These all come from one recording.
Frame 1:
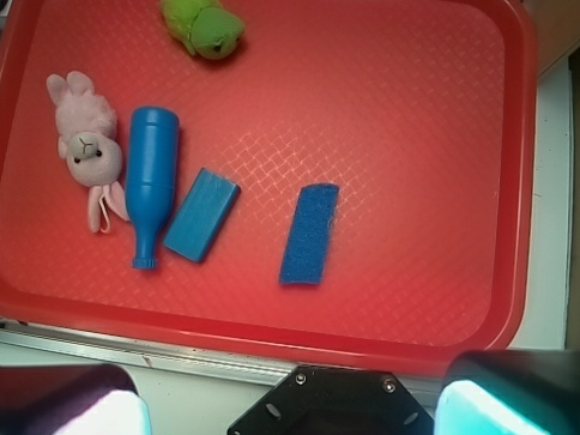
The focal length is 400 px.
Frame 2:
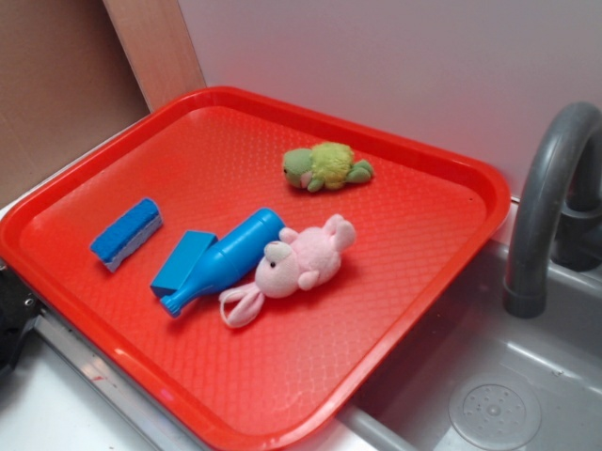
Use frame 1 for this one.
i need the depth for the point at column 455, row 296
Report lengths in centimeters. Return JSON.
{"answer_cm": 28.1}
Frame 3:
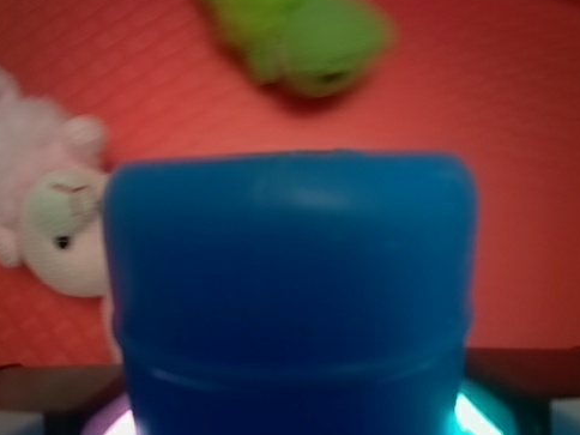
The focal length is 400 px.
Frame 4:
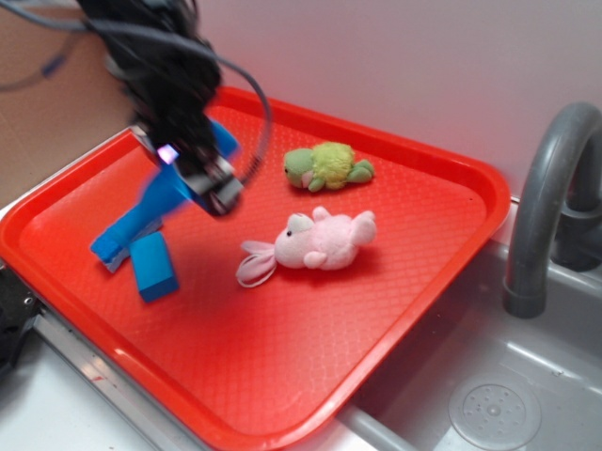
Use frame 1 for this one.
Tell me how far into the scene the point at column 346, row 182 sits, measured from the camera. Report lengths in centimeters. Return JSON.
{"answer_cm": 29.4}
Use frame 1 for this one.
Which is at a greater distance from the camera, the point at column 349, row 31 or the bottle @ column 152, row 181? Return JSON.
{"answer": "point at column 349, row 31"}
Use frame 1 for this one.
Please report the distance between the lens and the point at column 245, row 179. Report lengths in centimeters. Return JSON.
{"answer_cm": 29.4}
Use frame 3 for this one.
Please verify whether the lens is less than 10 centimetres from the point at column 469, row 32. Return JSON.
{"answer": false}
